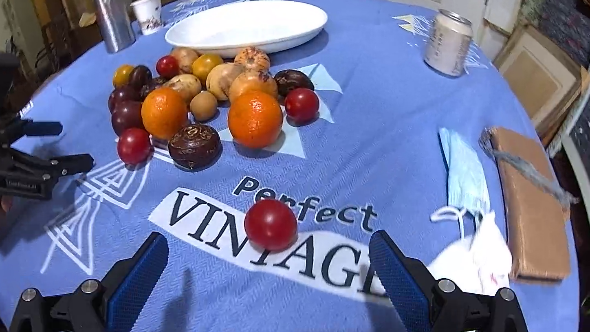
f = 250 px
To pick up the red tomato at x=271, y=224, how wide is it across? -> 3.1 centimeters.
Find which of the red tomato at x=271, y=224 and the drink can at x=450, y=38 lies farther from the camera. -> The drink can.
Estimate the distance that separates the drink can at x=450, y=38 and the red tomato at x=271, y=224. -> 33.4 centimeters.
